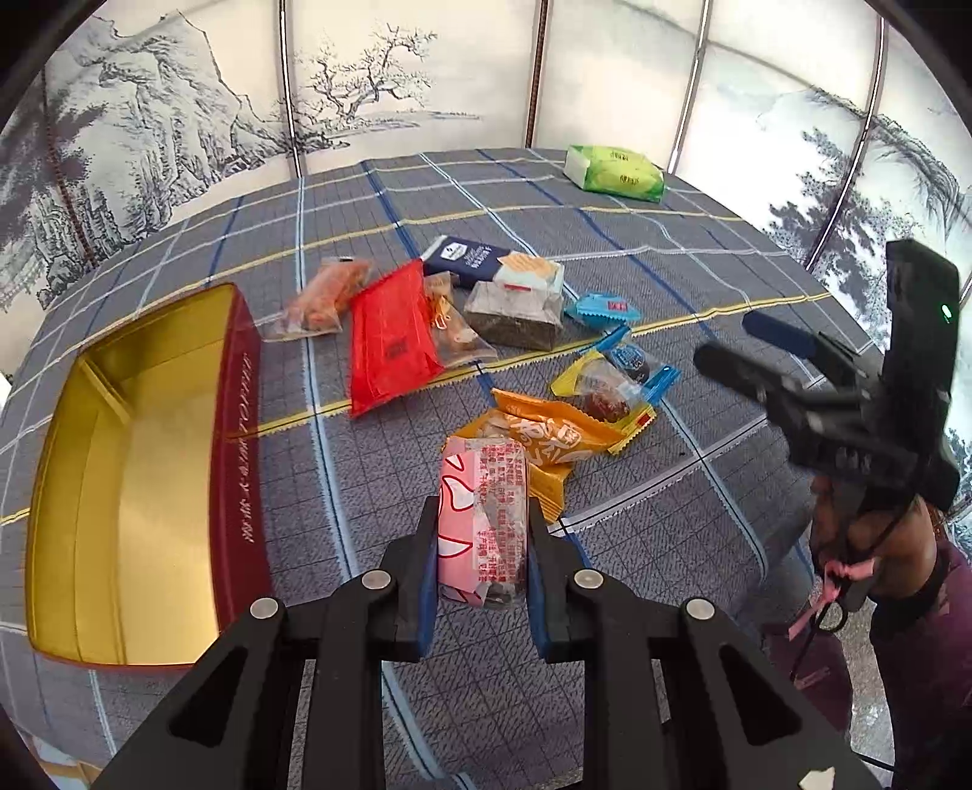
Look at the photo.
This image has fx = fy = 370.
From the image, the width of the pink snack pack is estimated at 2.4 centimetres.
